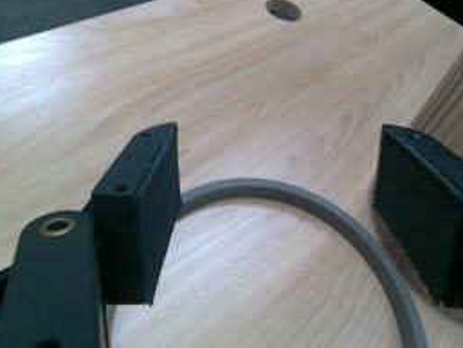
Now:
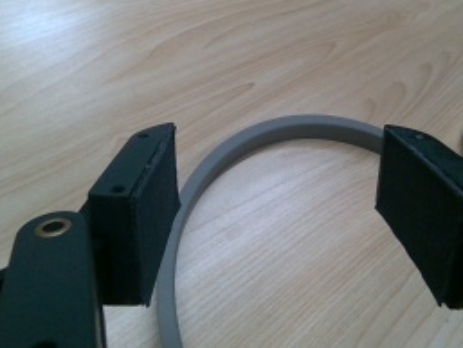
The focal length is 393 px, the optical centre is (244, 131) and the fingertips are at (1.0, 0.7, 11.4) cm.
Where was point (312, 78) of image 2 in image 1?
[241, 139]
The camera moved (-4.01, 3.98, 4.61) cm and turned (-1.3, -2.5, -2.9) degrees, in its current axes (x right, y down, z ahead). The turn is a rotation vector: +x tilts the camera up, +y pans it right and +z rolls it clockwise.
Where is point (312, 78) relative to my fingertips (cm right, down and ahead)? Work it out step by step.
In image 1: (241, 139)
Lens distortion: small
Without the rotation = (241, 139) rotated by (1.3, 2.5, 2.9) degrees = (258, 130)
Shift in x = 258 − 312 = -54 px
Pixels from centre = 258 − 244 = 14 px
Depth = (focal length × move right − pixels from centre × move ahead) / shift = (393 × (-4.01) − 14 × 4.61) / (-54) = (-1575.93 − 64.54) / (-54) = -1640.47 / (-54) = 30.4 cm
Right of the camera = (x − centre x) × depth / focal length = (312 − 244) × 30.4 / 393 = 5.3 cm
Down from the camera = (y − centre y) × depth / focal length = (78 − 131) × 30.4 / 393 = -4.1 cm
Offset = (right, down, depth) − fingertips = (5.3, -4.1, 30.4) − (1.0, 0.7, 11.4) = (4.3, -4.8, 19.0) cm
Is that point where the fingertips would close? no
